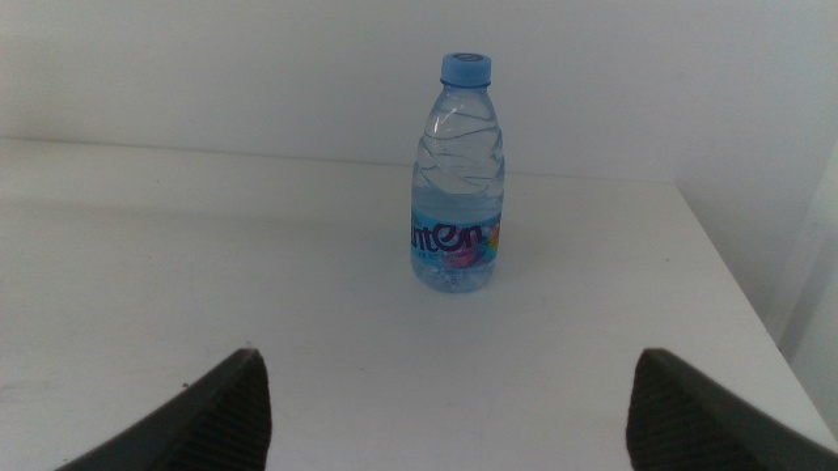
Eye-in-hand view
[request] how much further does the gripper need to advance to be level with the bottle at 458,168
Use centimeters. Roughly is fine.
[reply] About 28 cm
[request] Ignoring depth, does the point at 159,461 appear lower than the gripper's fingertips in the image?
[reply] Yes
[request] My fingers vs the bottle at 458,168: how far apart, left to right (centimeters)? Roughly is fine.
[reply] Right: 2 cm
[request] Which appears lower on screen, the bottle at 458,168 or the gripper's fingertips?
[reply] The gripper's fingertips
